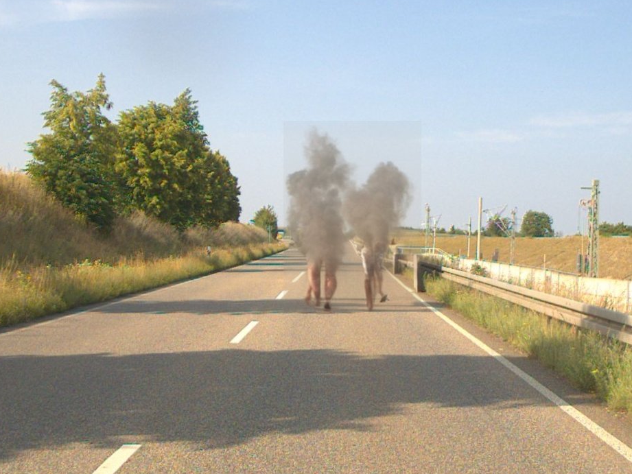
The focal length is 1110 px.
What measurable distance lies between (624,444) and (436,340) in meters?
8.70

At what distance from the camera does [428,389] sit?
37.4 feet

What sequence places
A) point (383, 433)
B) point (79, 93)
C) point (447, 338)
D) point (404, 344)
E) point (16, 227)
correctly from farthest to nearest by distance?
point (79, 93) > point (16, 227) > point (447, 338) > point (404, 344) > point (383, 433)

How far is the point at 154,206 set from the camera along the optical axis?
62077 mm

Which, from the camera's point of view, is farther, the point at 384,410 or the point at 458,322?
the point at 458,322

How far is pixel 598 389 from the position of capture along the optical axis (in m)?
11.2

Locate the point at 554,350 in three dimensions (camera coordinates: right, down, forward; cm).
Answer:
(299, 136, 1373)

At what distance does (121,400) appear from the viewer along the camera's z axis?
10.4m

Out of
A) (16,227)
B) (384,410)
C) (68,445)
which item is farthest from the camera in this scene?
(16,227)

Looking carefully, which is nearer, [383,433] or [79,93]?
[383,433]

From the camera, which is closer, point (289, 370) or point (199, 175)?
point (289, 370)

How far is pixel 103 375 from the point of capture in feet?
40.1

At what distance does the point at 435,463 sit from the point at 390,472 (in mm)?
407

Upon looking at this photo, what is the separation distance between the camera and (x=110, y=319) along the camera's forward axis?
2091 cm

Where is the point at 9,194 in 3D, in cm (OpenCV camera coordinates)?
(-1108, -146, 4063)

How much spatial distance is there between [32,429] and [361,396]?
10.8 ft

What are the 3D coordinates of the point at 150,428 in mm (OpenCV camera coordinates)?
(-1325, 1462, 8950)

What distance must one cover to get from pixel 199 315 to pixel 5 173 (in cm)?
2401

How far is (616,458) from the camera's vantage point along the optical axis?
7877 mm

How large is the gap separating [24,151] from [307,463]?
143ft

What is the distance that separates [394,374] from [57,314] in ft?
36.5

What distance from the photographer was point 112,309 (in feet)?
78.2

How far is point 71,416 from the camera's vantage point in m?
9.51
